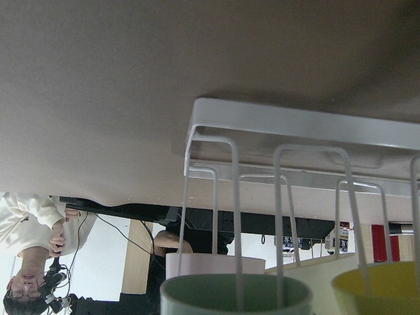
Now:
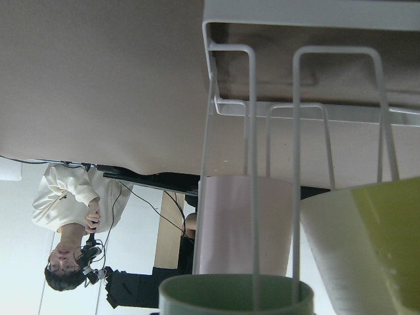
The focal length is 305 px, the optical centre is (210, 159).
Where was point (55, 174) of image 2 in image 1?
[15, 196]
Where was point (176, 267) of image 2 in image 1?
[144, 292]
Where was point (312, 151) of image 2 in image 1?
[276, 195]
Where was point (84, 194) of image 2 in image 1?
[48, 216]
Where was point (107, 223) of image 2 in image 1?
[73, 245]
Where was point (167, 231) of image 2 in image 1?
[135, 256]
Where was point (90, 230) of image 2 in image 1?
[54, 254]
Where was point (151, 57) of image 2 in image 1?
[105, 131]
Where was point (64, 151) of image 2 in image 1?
[22, 187]
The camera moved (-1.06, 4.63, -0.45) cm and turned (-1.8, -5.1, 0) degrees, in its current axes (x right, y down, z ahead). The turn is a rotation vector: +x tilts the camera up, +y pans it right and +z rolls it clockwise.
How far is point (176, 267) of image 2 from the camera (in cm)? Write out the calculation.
In image 1: (144, 292)
Lens distortion: small
Corrected for the turn = (144, 292) rotated by (1.8, 5.1, 0) degrees = (173, 279)
Parallax in y = 279 - 267 = 12 px
Pixels from centre = 279 - 159 = 120 px
Depth = (focal length · move down - pixels from centre · move ahead) / parallax = (305 · 4.63 - 120 · (-0.45)) / 12 = (1412.15 - (-54)) / 12 = 1466.15 / 12 = 122.2 cm
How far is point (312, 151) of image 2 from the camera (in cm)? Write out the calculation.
In image 1: (276, 195)
Lens distortion: small
Corrected for the turn = (276, 195) rotated by (1.8, 5.1, 0) degrees = (305, 186)
Parallax in y = 186 - 151 = 35 px
Pixels from centre = 186 - 159 = 27 px
Depth = (focal length · move down - pixels from centre · move ahead) / parallax = (305 · 4.63 - 27 · (-0.45)) / 35 = (1412.15 - (-12.15)) / 35 = 1424.3 / 35 = 40.7 cm
